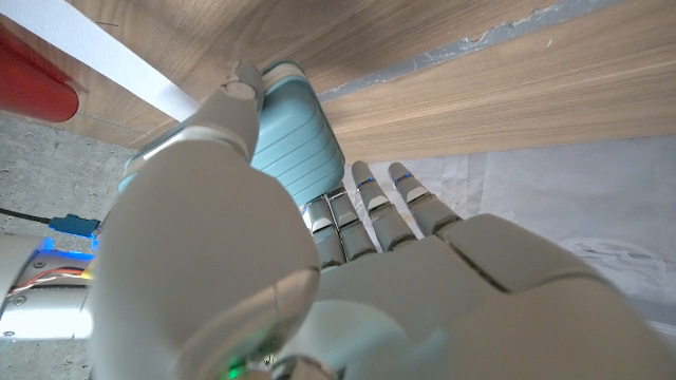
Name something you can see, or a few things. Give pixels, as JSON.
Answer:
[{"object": "ribbed case", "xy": [301, 132]}]

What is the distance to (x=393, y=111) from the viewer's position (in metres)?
0.31

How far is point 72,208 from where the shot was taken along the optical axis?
61.3 cm

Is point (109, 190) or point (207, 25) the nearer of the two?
point (207, 25)

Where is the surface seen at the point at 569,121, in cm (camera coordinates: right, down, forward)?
(28.9, -8.3, 28.7)

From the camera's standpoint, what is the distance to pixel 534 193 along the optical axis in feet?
1.16

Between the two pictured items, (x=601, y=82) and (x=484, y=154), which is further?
(x=484, y=154)

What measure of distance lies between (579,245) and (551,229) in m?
0.03

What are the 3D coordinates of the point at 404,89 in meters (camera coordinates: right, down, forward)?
(0.079, -0.110, 0.263)

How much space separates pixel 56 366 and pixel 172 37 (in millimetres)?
822

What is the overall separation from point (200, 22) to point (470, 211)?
436mm

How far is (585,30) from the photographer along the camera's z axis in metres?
0.17

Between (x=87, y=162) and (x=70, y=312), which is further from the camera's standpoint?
(x=87, y=162)

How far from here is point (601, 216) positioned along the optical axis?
12.10 inches

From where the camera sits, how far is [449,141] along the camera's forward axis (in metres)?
0.39

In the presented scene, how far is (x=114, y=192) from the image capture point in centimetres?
67.7

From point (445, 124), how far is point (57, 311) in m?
0.42

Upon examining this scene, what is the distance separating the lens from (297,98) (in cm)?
11.0
